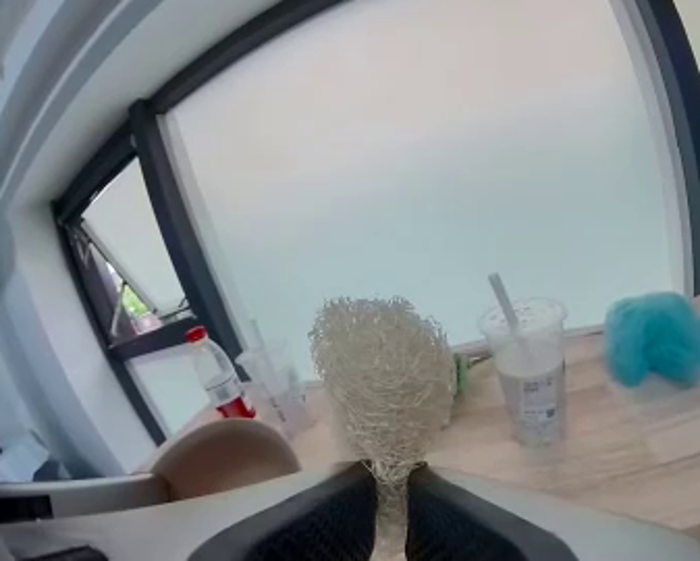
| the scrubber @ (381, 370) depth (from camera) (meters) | 0.10 |
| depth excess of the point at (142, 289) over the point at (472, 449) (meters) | 1.17 |
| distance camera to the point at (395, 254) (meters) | 0.93 |
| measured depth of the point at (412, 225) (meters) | 0.89 |
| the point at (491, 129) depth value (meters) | 0.75 |
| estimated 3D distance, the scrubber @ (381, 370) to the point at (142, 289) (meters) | 1.77 |
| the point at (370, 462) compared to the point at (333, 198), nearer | point at (370, 462) |
